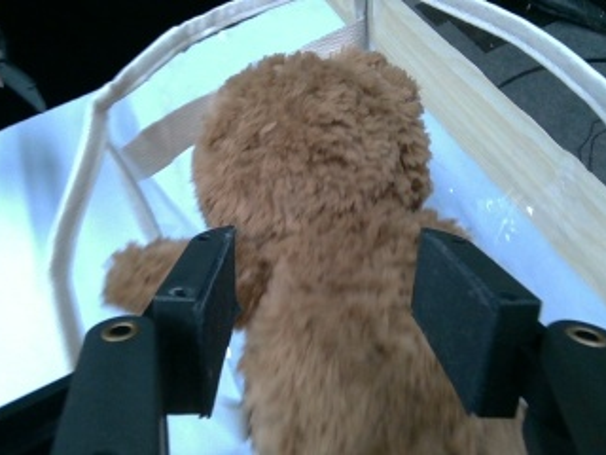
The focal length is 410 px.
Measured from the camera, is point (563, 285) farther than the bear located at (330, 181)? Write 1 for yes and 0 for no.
1
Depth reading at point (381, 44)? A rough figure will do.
Around 0.48 metres
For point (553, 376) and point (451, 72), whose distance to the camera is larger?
Point (451, 72)
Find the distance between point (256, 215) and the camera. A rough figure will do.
Around 0.19 metres
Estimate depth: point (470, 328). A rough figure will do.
Around 0.08 metres
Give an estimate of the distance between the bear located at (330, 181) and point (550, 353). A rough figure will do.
Around 0.13 metres
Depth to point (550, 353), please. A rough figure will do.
Around 0.07 metres
